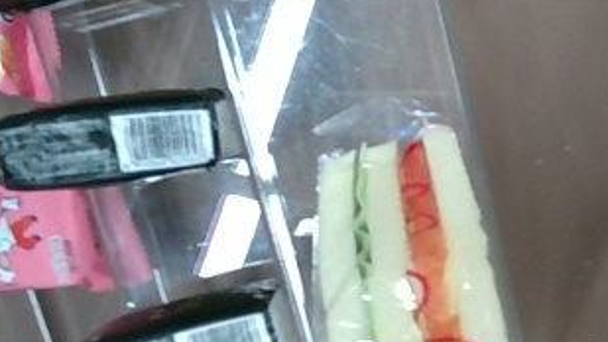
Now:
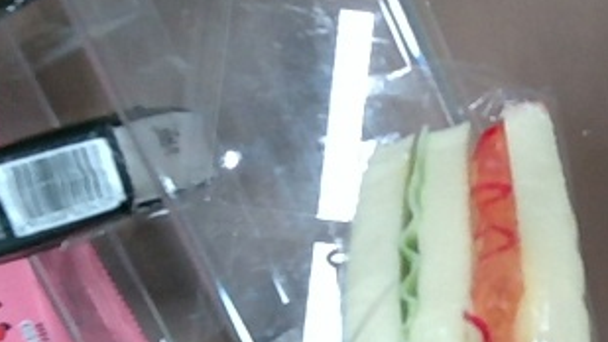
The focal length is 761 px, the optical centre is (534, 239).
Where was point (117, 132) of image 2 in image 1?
[217, 106]
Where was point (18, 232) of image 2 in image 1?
[123, 168]
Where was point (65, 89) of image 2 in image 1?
[111, 45]
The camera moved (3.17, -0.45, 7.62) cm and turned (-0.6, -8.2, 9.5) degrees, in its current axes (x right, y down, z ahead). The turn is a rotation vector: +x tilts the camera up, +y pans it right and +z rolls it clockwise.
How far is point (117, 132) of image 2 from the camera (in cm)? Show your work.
In image 1: (217, 106)
Lens distortion: small
Corrected for the turn = (217, 106) rotated by (0.6, 8.2, -9.5) degrees = (321, 147)
Parallax in x = 321 − 117 = 204 px
Pixels from centre = 321 − 534 = -213 px
Depth = (focal length × move right − pixels from centre × move ahead) / parallax = (761 × 3.17 − (-213) × 7.62) / 204 = (2412.37 − (-1623.06)) / 204 = 4035.43 / 204 = 19.8 cm
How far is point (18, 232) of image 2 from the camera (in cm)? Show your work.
In image 1: (123, 168)
Lens distortion: too large to triangulate
Estimated depth ≈ 19.9 cm
